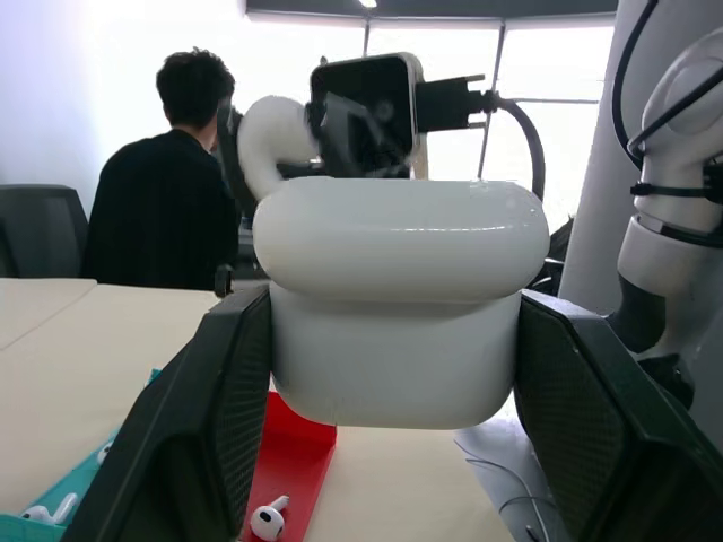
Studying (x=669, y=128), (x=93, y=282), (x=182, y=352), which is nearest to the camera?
(x=182, y=352)

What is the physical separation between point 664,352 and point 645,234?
0.085 metres

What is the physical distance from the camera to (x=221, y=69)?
3.224 ft

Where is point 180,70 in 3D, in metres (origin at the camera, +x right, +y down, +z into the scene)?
(-0.381, -0.445, 0.958)

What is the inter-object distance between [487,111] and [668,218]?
0.546ft

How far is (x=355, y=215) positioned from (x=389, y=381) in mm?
33

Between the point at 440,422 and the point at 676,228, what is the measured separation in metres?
0.270

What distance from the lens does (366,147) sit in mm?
178

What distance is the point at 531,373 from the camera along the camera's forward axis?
3.32 inches

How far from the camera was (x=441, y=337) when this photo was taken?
8.3 cm

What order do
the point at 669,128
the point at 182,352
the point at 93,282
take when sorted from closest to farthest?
1. the point at 182,352
2. the point at 669,128
3. the point at 93,282

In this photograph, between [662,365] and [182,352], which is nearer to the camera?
[182,352]

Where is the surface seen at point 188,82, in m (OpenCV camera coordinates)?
(-0.364, -0.418, 0.959)

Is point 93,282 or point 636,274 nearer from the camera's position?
point 636,274

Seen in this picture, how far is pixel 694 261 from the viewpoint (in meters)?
0.276

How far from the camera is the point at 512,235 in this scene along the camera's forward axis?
73 mm

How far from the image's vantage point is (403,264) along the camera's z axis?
0.246 ft

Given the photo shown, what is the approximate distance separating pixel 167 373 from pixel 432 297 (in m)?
0.044

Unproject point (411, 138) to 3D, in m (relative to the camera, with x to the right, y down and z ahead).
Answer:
(0.022, -0.057, 0.185)

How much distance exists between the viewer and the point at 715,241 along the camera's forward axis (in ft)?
0.871

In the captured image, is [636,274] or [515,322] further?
[636,274]

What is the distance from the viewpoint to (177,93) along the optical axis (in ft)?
3.160

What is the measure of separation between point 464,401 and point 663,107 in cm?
28.5
